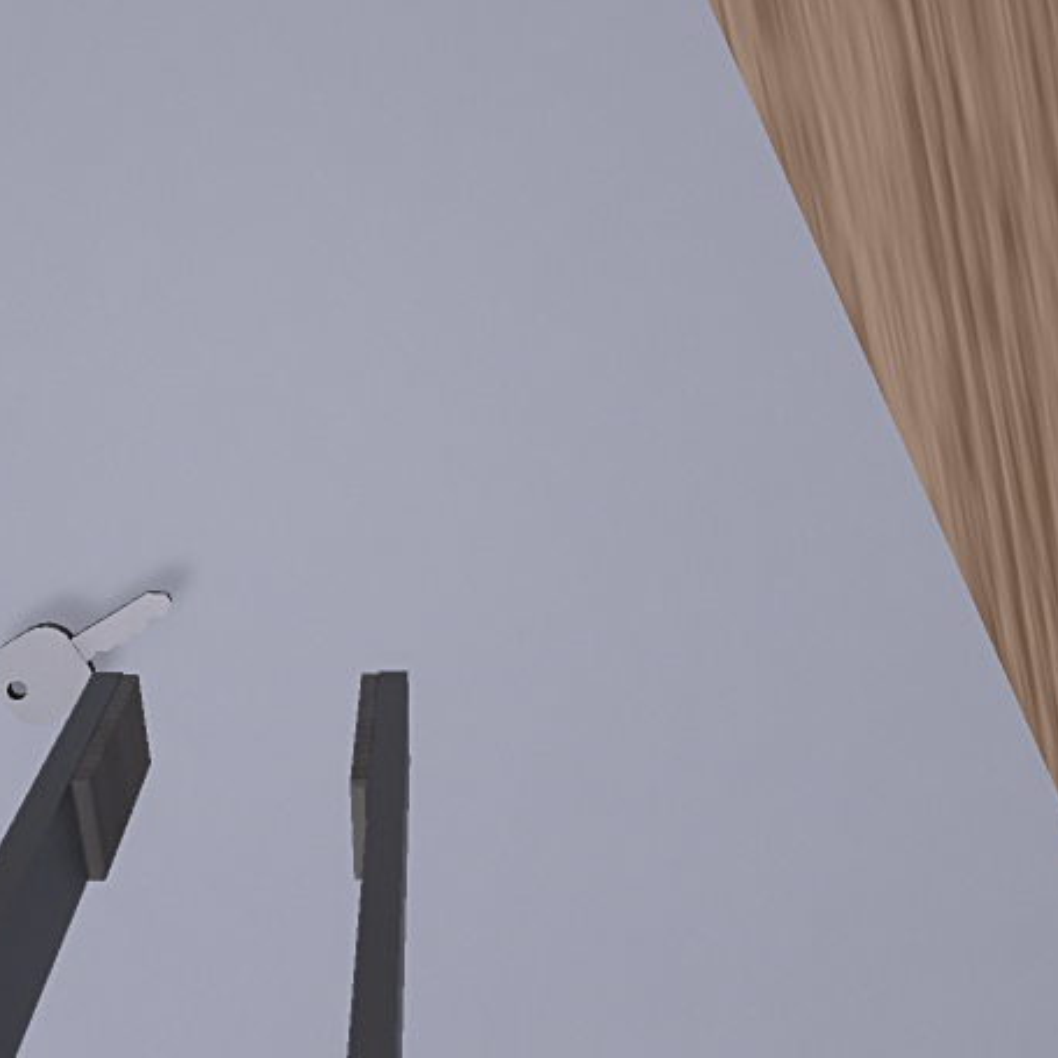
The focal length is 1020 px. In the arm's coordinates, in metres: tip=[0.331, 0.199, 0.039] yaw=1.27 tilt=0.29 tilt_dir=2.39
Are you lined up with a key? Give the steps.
Key: at (63, 659)
Going straight down, the gripper lands at: (271, 557)
Offset right in the image ≈ -0.042 m
Offset up in the image ≈ -0.019 m
Image right, in the arm's axes = (cos(yaw), sin(yaw)) = (cos(1.27), sin(1.27)) = (0.296, 0.955)
Image up, in the arm's axes = (-sin(yaw), cos(yaw)) = (-0.955, 0.296)
Move = offset right × image right + offset up × image up = -0.042 × (0.296, 0.955) + (-0.019) × (-0.955, 0.296) = (0.006, -0.046) m
New position = tip + move = (0.331, 0.199) + (0.006, -0.046) = (0.337, 0.153) m
Length of the move = √(0.006² + (-0.046)²) = 0.046 m
Lined up (within 0.02 m)? 0.046 ≥ 0.02, so no
